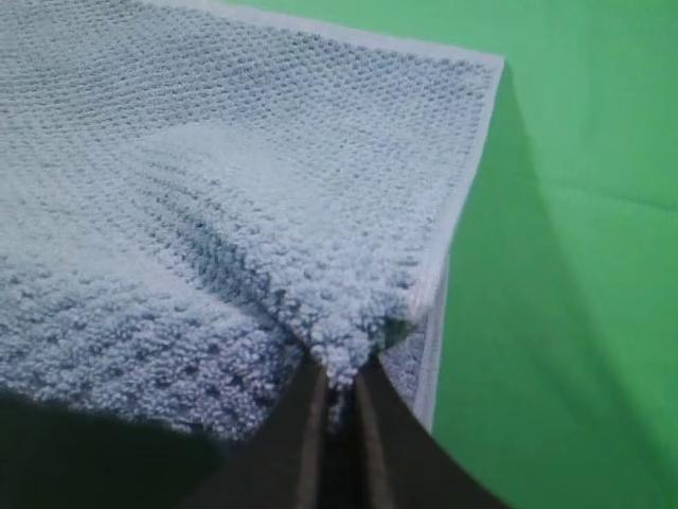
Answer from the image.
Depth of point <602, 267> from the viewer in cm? 32.5
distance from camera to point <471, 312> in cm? 32.1
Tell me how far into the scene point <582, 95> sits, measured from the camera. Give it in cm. 36.2
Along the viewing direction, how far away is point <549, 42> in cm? 37.6
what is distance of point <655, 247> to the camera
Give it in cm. 32.6
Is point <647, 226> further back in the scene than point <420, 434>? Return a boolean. True
